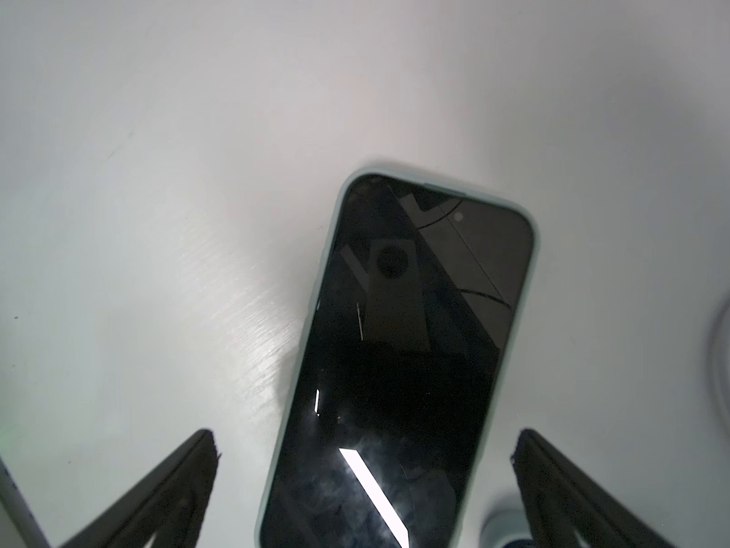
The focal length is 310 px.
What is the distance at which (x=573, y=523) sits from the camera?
0.235 feet

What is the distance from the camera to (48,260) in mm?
134

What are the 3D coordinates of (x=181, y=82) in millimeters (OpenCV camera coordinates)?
(-77, -75, 128)

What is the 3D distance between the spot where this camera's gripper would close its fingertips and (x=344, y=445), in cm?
2.6

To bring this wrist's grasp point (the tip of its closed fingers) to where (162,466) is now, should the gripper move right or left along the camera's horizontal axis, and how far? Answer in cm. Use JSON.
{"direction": "left", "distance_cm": 5.1}

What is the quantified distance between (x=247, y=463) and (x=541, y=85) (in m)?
0.184

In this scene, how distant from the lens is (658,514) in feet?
0.387

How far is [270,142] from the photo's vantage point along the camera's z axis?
0.125 meters

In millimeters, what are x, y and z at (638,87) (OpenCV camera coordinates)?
(103, -66, 115)

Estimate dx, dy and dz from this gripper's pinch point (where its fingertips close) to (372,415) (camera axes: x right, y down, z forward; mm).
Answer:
(3, 0, 21)

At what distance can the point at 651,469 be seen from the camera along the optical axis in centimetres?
11.8

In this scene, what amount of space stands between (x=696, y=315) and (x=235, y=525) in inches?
7.78

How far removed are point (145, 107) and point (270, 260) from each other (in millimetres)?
82

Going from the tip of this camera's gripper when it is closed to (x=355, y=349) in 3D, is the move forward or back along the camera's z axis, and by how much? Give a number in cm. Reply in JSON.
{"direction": "forward", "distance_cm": 2.1}

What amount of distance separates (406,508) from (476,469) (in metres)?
0.030

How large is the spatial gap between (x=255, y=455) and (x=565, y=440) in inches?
4.87

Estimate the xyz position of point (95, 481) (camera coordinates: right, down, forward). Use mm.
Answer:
(-117, 84, 134)

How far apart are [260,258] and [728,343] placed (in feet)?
0.594

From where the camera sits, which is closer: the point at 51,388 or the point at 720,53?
the point at 720,53

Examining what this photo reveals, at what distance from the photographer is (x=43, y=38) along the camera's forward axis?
0.132 m

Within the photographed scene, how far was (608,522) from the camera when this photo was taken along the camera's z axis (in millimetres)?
62

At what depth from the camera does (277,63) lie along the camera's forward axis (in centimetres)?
12.5

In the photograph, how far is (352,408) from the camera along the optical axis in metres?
0.117
